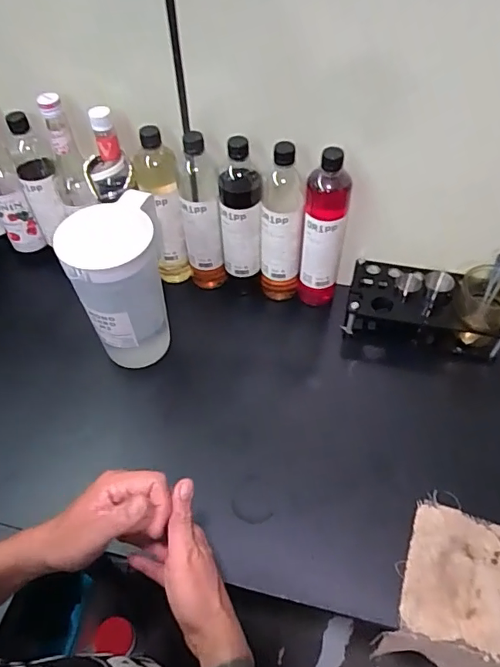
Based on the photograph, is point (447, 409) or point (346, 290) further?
point (346, 290)

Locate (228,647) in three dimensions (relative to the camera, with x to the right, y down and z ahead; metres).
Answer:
(-0.017, 0.254, 0.399)

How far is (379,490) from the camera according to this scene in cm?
66.6

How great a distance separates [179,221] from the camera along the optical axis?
796mm

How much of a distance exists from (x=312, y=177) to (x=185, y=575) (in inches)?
20.64

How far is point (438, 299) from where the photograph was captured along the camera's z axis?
78.0 centimetres

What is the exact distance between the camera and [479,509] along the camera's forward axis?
646 mm

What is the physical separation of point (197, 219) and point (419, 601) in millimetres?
601

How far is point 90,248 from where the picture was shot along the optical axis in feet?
2.00

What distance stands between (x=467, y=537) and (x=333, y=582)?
0.18 metres

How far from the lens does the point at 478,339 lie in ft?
2.54

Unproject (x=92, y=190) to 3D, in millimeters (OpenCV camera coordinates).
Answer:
(-245, -222, 765)

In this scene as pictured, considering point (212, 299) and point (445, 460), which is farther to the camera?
point (212, 299)

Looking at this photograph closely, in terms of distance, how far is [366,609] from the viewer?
575mm

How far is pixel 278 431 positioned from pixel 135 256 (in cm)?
31.9

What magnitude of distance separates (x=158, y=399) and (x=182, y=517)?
332 mm

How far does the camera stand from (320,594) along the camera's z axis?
1.929 feet

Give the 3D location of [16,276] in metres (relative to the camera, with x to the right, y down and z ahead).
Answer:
(-0.426, -0.103, 0.900)

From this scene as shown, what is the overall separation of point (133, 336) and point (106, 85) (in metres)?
0.44

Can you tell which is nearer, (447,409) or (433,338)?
(447,409)

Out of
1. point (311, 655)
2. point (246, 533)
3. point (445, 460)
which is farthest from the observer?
point (311, 655)

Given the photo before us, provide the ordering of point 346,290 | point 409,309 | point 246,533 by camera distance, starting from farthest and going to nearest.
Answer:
point 346,290
point 409,309
point 246,533

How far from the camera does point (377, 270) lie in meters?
0.84
